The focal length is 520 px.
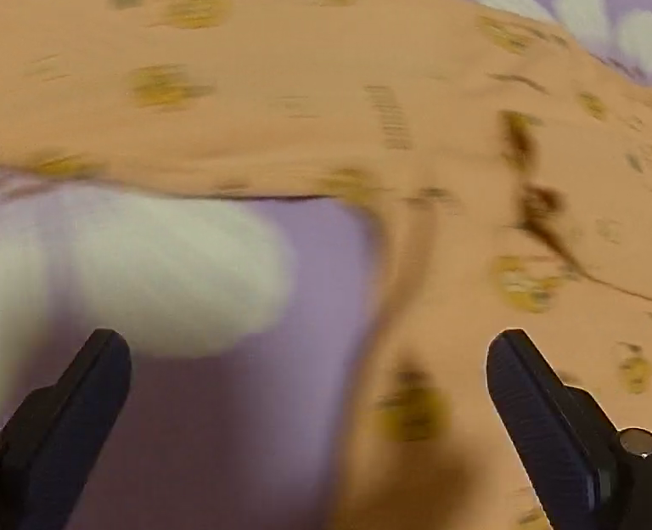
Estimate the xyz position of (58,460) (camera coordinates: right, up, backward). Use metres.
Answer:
(-0.045, -0.035, -0.076)

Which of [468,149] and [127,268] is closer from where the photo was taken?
[127,268]

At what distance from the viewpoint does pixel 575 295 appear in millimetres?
205

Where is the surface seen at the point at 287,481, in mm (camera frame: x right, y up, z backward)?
(-11, -63, -143)

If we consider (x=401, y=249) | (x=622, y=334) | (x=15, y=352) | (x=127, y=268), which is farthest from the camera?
(x=622, y=334)

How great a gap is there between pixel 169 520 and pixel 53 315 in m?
0.068

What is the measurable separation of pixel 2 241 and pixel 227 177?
0.260ft

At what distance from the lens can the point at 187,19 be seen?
0.203 metres

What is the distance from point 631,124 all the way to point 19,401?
1.104 feet

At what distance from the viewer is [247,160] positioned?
0.590 ft

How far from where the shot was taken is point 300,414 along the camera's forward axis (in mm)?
153

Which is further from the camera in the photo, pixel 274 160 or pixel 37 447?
pixel 274 160

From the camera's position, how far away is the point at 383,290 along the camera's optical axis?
179mm

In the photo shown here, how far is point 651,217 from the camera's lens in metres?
0.251

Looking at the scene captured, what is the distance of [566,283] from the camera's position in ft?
0.679

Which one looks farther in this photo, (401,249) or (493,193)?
(493,193)

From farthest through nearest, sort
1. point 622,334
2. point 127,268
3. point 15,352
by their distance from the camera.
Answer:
1. point 622,334
2. point 127,268
3. point 15,352

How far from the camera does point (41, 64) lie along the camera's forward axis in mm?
166

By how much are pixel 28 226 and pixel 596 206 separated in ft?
0.810

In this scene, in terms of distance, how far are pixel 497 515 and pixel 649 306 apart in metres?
0.138

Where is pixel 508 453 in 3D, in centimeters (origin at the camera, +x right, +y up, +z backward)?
(6.0, -6.4, -15.9)

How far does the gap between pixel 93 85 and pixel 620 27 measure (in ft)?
1.224

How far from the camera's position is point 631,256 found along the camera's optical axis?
9.08 inches
